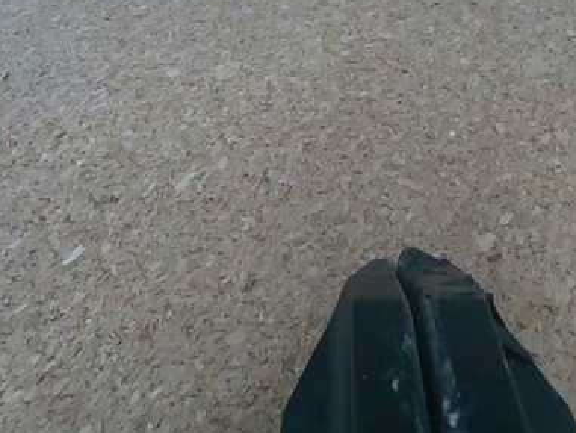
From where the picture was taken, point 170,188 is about 4.9 inches away.
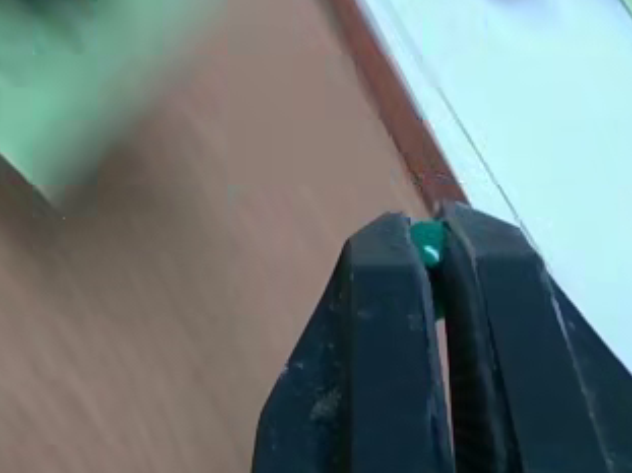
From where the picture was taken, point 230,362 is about 7.8 inches away.
